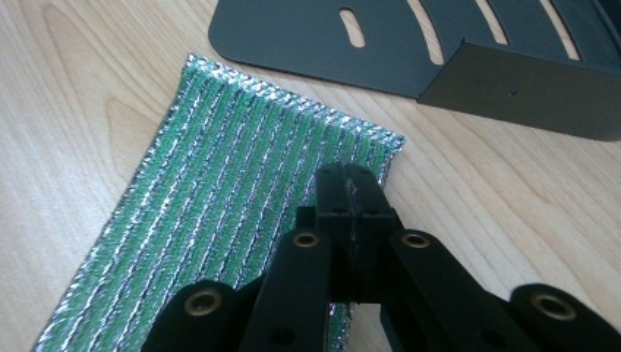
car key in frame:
No
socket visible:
No
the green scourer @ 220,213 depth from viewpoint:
121mm
